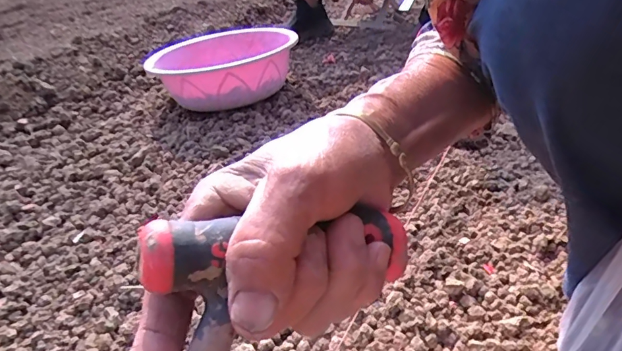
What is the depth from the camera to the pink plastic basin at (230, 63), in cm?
110.2
